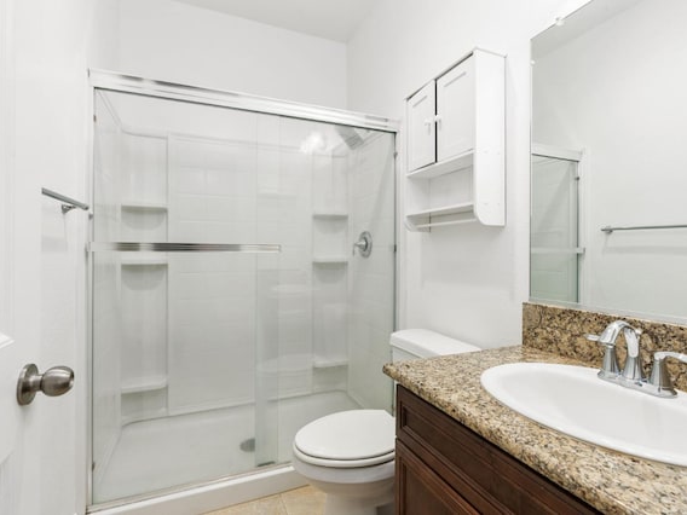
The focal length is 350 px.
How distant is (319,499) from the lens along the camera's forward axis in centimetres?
167

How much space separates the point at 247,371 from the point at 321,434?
64 cm

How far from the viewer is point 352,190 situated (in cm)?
206

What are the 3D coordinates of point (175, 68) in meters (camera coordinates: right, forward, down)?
(-1.10, 2.31, -1.24)

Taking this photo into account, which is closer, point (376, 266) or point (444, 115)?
point (444, 115)

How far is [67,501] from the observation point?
128 cm

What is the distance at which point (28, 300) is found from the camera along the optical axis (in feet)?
1.79

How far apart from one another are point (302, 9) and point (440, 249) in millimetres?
1897

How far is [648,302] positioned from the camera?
918mm

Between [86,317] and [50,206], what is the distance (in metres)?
0.57

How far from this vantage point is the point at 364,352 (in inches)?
82.5

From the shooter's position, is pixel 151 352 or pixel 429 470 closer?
pixel 429 470

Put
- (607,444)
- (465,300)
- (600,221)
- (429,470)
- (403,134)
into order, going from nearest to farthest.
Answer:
(607,444)
(429,470)
(600,221)
(465,300)
(403,134)

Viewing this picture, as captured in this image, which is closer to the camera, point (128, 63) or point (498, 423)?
point (498, 423)

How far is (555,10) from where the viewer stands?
1.13m

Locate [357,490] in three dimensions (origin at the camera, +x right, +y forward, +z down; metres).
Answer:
(0.05, 1.23, 0.82)

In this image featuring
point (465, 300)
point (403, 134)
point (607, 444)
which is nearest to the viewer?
point (607, 444)

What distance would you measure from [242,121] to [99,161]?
2.16ft

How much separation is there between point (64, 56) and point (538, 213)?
169 centimetres

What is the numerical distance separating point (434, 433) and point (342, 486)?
0.58 m

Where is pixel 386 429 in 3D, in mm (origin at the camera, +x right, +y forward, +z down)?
(176, 1439, 708)

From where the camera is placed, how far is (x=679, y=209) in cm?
86

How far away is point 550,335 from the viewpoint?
1.13 metres
